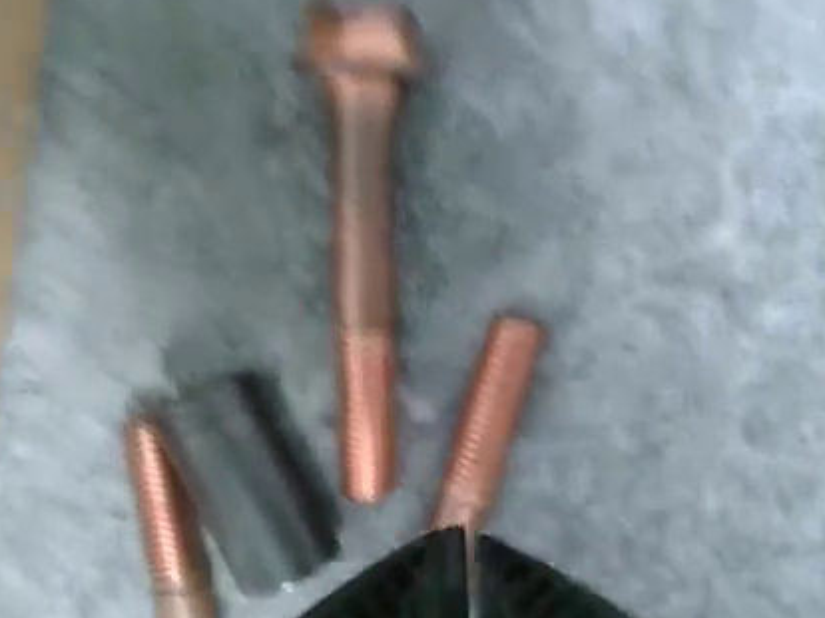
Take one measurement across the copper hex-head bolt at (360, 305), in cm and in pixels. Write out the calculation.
Real size ≈ 7.5 cm
Opposite edges: (360, 8), (360, 501)
Apparent size = 501 − 8 = 493 px
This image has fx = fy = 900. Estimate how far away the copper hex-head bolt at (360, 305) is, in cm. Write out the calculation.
Depth = focal length × real size ÷ apparent size = 900 × 7.5 ÷ 493 = 13.7 cm
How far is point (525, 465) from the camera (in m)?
0.153
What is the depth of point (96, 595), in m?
0.168
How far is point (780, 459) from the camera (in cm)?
14.9
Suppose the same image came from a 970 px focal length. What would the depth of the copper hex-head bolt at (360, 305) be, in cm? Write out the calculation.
Depth = focal length × real size ÷ apparent size = 970 × 7.5 ÷ 493 = 14.8 cm
